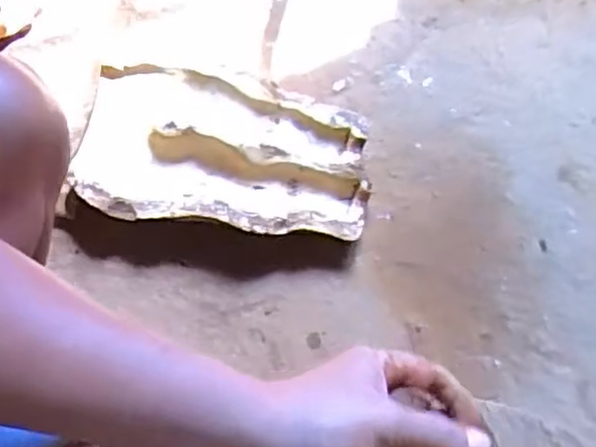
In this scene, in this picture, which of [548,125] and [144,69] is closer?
[144,69]

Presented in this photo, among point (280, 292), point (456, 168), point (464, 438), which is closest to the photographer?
point (464, 438)

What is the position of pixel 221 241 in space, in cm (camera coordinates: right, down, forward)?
(-9.4, 2.1, 79.7)

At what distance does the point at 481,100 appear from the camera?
0.920 m

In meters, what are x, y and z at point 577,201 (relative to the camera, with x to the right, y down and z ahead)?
(0.356, -0.032, 0.896)

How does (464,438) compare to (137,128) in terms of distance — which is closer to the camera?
(464,438)

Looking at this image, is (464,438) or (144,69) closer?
(464,438)

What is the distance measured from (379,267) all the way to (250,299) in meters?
0.164

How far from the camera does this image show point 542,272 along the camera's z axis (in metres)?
0.860

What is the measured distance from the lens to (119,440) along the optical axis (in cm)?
35.1

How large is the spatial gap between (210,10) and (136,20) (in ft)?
0.348

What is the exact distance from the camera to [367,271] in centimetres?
82.3

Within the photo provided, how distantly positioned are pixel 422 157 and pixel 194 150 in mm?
305

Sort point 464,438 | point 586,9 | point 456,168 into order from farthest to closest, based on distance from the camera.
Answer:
1. point 586,9
2. point 456,168
3. point 464,438

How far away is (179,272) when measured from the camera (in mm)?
786

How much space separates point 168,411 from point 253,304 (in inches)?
17.28

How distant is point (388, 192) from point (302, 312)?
0.192 metres

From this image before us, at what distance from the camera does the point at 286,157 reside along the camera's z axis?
0.804 metres

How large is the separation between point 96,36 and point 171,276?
1.185ft

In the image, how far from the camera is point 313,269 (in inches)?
32.03

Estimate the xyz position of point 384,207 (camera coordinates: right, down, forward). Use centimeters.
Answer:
(10.6, -2.2, 84.6)

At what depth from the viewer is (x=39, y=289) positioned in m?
0.339

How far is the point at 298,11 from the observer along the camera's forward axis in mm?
907
